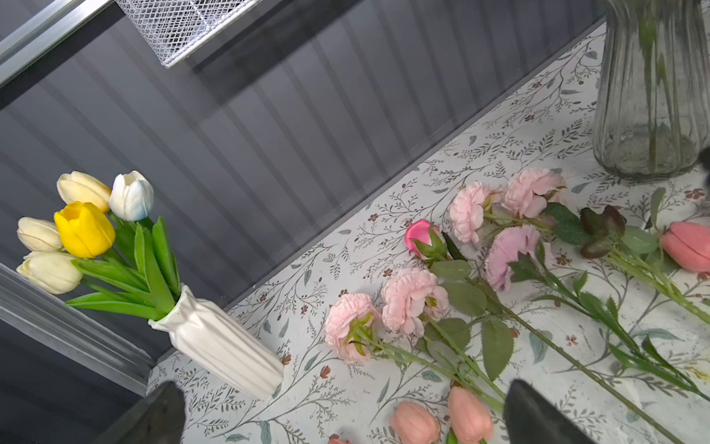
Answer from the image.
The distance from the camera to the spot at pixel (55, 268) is 0.266 metres.
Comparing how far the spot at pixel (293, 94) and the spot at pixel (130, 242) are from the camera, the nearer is the spot at pixel (130, 242).
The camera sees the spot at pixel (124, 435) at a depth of 0.072 metres.
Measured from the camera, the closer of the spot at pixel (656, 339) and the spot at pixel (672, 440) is the spot at pixel (672, 440).
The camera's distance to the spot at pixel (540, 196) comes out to 0.386 metres.
